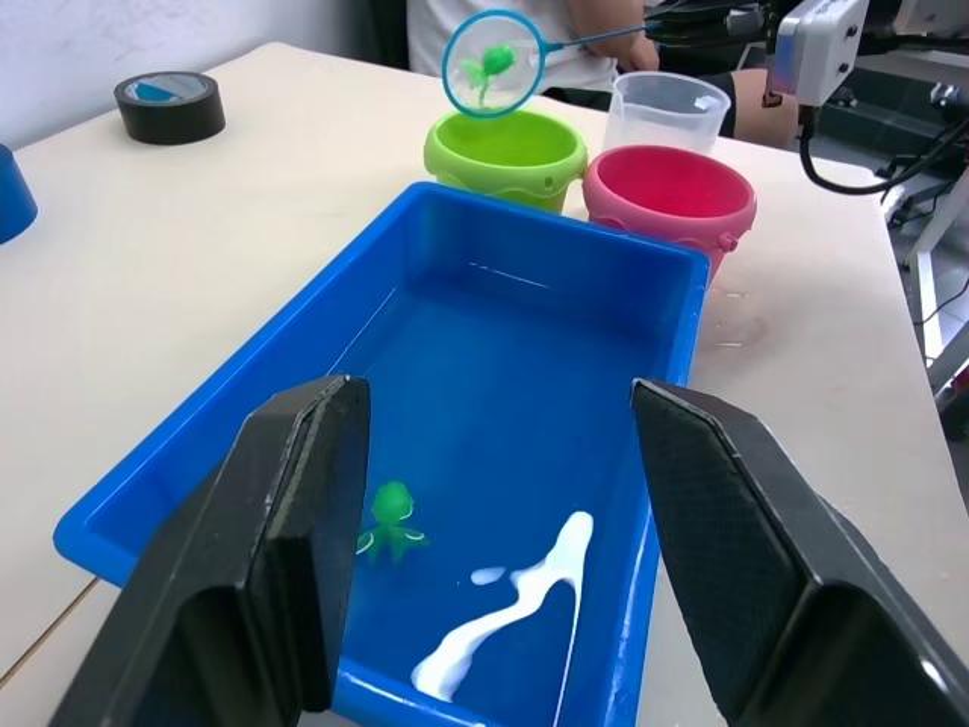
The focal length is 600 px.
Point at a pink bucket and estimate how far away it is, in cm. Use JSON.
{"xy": [663, 193], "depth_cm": 41.3}
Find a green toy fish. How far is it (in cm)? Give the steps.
Pixel: (391, 508)
Endpoints: (374, 499), (397, 560)
Size in pixels = sqrt((397 - 374)**2 + (560 - 499)**2) = 65 px
Real size ~ 2.7 cm
Distance = focal length * real size / size in pixels = 600 * 2.7 / 65 = 24.9 cm
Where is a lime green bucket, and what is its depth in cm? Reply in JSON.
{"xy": [503, 147], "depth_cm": 45.2}
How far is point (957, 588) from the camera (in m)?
0.271
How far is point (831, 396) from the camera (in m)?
0.363
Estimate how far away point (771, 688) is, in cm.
6.3
